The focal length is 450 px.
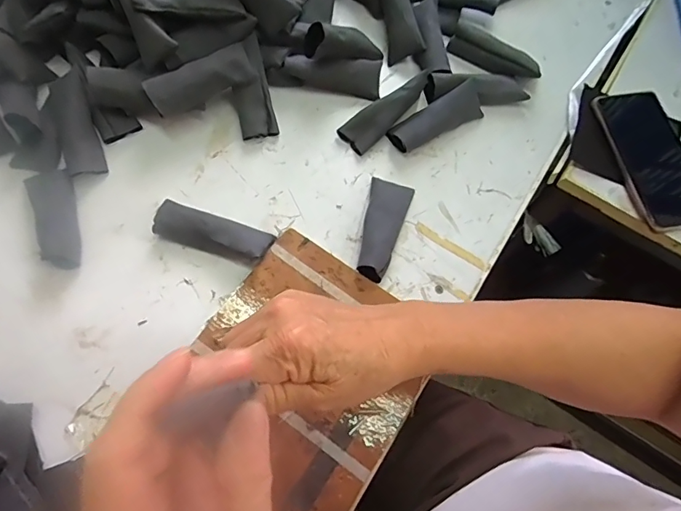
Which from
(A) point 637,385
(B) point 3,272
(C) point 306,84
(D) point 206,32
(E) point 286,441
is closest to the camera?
(A) point 637,385

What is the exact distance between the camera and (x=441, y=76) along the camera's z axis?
48.1cm

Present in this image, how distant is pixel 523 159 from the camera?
1.595 feet

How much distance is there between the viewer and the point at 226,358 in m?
0.177

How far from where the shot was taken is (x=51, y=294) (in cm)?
39.8

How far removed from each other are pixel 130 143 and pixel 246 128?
0.119 meters

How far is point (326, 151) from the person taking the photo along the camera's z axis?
18.65 inches

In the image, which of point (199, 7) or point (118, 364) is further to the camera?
point (199, 7)

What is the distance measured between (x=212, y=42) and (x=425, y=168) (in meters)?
0.253

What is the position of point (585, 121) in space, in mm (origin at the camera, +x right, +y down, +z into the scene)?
(270, -148, 508)

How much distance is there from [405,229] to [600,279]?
0.526m

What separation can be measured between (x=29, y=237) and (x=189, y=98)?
7.74 inches

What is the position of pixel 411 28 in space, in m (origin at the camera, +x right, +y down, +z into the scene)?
(0.078, -0.250, 0.499)

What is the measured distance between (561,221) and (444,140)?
42.6cm

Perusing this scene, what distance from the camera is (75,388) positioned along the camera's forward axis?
0.372m

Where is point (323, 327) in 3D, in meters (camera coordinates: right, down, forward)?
(-0.009, 0.037, 0.235)

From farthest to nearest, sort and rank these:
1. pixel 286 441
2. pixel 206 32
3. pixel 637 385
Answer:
pixel 206 32, pixel 286 441, pixel 637 385

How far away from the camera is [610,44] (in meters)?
0.544

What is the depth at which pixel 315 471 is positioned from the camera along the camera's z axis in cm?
35.5

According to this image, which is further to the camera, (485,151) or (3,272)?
(485,151)

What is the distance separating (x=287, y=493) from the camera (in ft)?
1.140

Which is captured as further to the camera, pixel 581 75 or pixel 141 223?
pixel 581 75

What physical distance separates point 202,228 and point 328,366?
22.9cm
